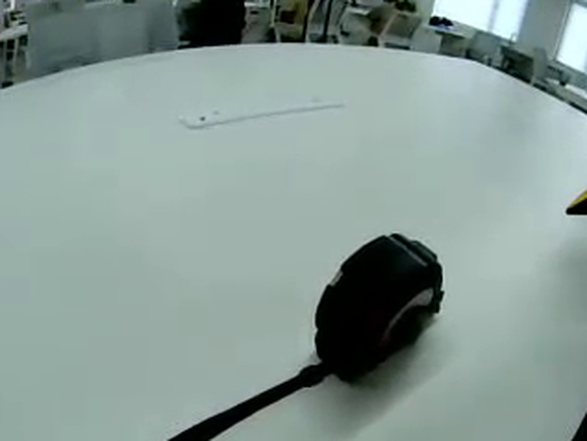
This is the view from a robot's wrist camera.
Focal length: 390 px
What distance is the point at (x=30, y=158) from the camera at? Answer in cm. No need to be exact.
=> The camera is 47 centimetres from the point at (x=30, y=158).
What distance is the point at (x=391, y=364) from the camera at? Answer in cm. No need to be exact.
=> The camera is 25 centimetres from the point at (x=391, y=364).
What distance is the point at (x=489, y=10) from the camera at? Answer in cm. No need to be exact.
=> The camera is 513 centimetres from the point at (x=489, y=10).
